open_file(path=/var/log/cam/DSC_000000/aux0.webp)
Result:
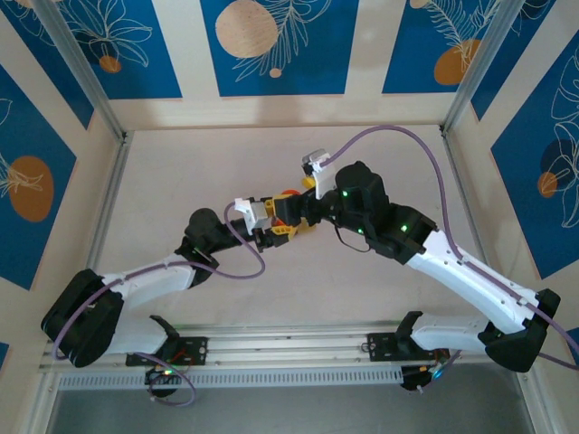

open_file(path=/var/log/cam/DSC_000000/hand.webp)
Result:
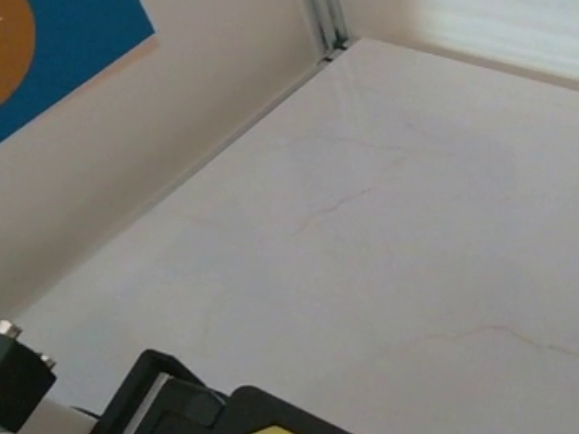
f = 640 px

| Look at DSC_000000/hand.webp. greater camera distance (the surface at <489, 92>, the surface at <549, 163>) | the surface at <489, 92> |
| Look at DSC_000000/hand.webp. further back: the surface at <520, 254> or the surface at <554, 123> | the surface at <554, 123> |
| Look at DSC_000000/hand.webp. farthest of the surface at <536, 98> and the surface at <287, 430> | the surface at <536, 98> |
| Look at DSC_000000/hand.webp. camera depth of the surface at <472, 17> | 0.731 meters |
